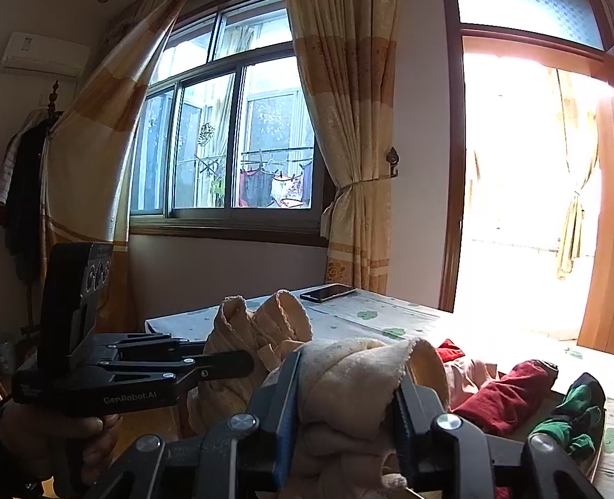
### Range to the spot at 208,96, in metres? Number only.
1.810

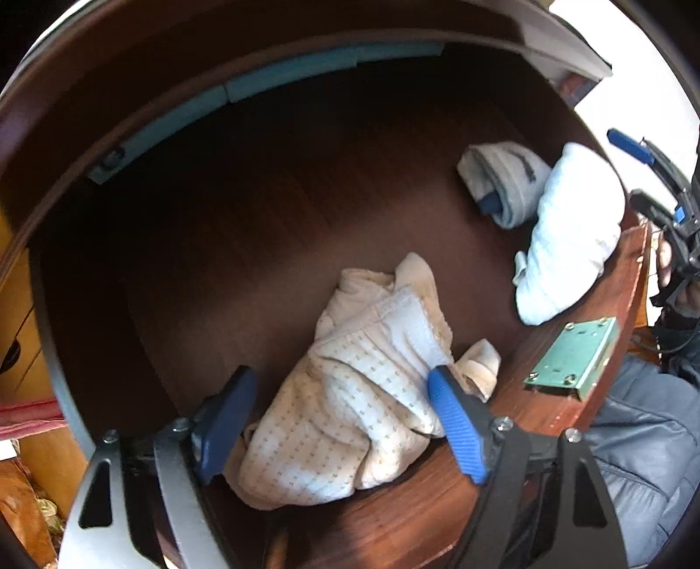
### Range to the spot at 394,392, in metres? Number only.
0.101

